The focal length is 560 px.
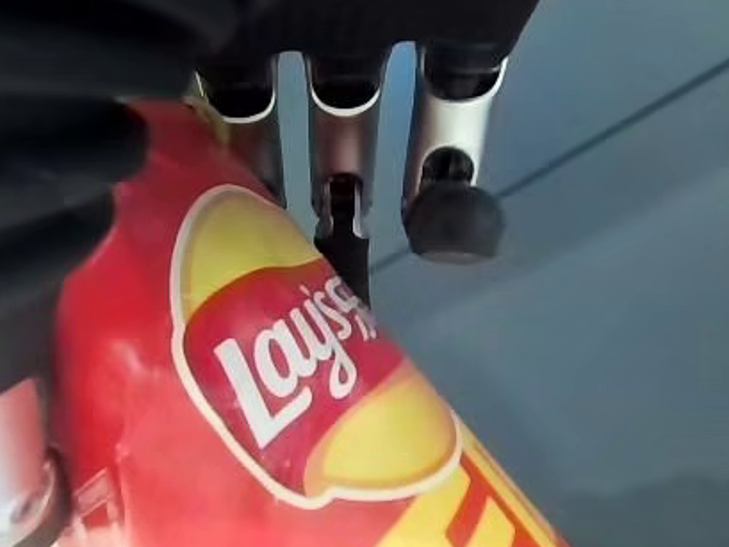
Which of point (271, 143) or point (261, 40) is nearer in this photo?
point (261, 40)

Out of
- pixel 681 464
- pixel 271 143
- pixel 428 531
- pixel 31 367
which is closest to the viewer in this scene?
pixel 31 367

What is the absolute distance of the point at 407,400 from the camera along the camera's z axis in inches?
3.96

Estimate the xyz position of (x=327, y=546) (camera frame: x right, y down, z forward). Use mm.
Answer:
(-6, 42, 86)

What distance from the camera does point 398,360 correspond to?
10.8cm

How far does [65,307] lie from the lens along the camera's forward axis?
0.259 feet

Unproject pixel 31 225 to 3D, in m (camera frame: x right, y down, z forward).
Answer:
(-0.034, -0.005, 0.054)

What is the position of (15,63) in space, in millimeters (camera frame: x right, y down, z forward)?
(-30, -18, 45)

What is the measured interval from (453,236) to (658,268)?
22.0 centimetres

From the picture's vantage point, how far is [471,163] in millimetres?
137

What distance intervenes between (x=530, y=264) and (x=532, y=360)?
5.3cm

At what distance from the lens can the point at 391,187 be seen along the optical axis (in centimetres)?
33.3

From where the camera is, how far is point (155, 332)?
3.23 inches

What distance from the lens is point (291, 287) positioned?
0.096m

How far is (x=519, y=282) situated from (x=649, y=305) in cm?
6.0

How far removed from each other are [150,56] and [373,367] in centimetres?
6.4

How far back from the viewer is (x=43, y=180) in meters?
0.051

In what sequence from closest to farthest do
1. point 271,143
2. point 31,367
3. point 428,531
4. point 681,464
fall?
point 31,367, point 428,531, point 271,143, point 681,464

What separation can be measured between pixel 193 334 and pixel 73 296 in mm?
19

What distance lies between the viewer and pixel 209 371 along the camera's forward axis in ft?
0.274

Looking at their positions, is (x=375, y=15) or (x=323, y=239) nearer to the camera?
(x=375, y=15)

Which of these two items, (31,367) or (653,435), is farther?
(653,435)

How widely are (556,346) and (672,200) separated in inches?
3.53
